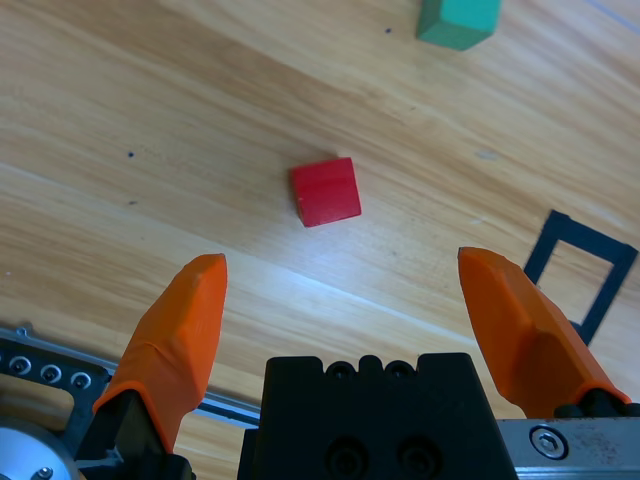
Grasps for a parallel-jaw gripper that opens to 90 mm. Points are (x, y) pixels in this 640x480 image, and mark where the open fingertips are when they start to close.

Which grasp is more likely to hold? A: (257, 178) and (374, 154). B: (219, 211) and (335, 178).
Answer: A

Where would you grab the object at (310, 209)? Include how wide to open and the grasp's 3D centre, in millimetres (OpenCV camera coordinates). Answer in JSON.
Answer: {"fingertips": [[279, 200], [362, 180]], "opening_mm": 64, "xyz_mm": [1, -39, 291]}

